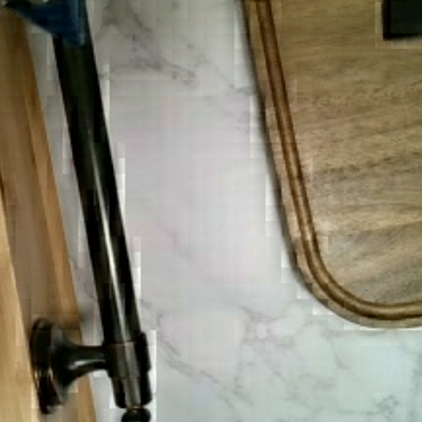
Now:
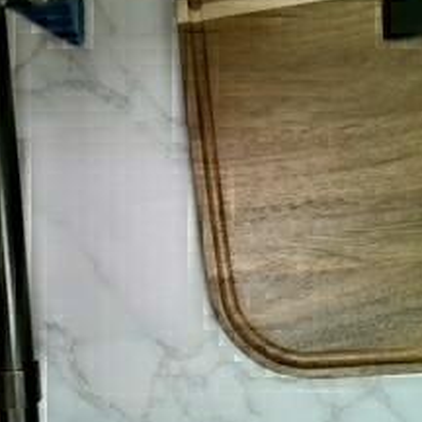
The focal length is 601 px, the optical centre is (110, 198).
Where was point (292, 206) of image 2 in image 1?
[370, 164]
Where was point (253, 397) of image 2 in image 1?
[340, 353]
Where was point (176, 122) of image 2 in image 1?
[245, 91]
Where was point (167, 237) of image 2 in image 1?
[244, 205]
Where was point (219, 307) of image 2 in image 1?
[305, 269]
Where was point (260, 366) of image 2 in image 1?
[349, 321]
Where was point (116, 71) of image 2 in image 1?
[181, 46]
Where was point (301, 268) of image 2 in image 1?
[384, 224]
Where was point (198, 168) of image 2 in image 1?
[273, 136]
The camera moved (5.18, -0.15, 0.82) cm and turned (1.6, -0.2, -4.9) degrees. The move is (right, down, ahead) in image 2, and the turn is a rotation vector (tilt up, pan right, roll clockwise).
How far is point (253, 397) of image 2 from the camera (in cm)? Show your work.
Same point in image 1: (340, 353)
Lens distortion: small
Corrected for the turn = (340, 353) rotated by (-1.6, 0.2, 4.9) degrees = (329, 391)
Parallax in x = 329 - 253 = 76 px
Pixels from centre = 329 - 110 = 219 px
Depth = (focal length · move right - pixels from centre · move ahead) / parallax = (601 · 5.18 - 219 · 0.82) / 76 = (3113.18 - 179.58) / 76 = 2933.6 / 76 = 38.6 cm
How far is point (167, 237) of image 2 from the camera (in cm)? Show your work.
Same point in image 1: (244, 205)
Lens distortion: small
Corrected for the turn = (244, 205) rotated by (-1.6, 0.2, 4.9) degrees = (245, 233)
Parallax in x = 245 - 167 = 78 px
Pixels from centre = 245 - 110 = 135 px
Depth = (focal length · move right - pixels from centre · move ahead) / parallax = (601 · 5.18 - 135 · 0.82) / 78 = (3113.18 - 110.7) / 78 = 3002.48 / 78 = 38.5 cm
